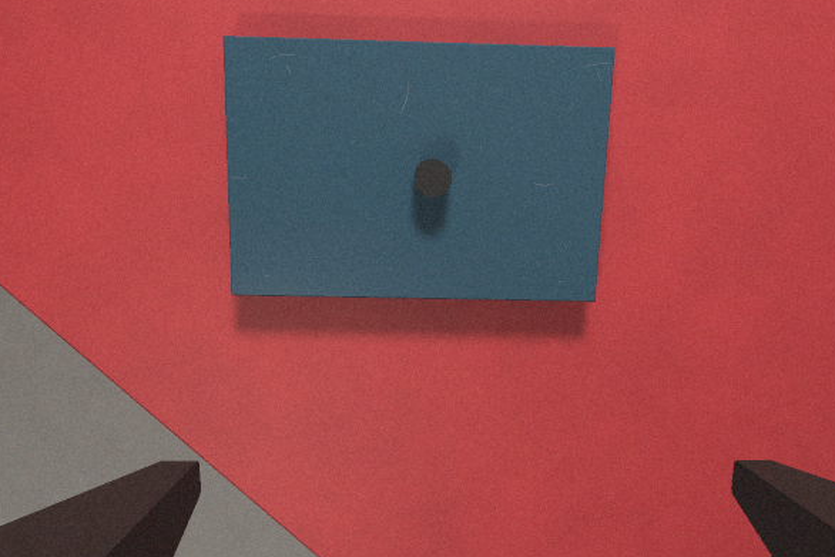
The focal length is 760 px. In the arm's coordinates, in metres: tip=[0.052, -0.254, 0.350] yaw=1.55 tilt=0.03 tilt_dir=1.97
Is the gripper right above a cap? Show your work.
Cap: at (432, 178)
Spot straight below the gripper: (421, 253)
Error right in the image ≈ 0.005 m
Error up in the image ≈ 0.040 m
Image right, in the arm's axes = (cos(yaw), sin(yaw)) = (cos(1.55), sin(1.55)) = (0.021, 1.000)
Image up, in the arm's axes = (-sin(yaw), cos(yaw)) = (-1.000, 0.021)
Move = error right · image right + error up · image up = 0.005 · (0.021, 1.000) + 0.040 · (-1.000, 0.021) = (-0.040, 0.006) m
Target = tip + move = (0.052, -0.254) + (-0.040, 0.006) = (0.012, -0.248) m
Distance to move = √((-0.040)² + 0.006²) = 0.040 m
Lined up (within 0.02 m)? 0.040 ≥ 0.02, so no
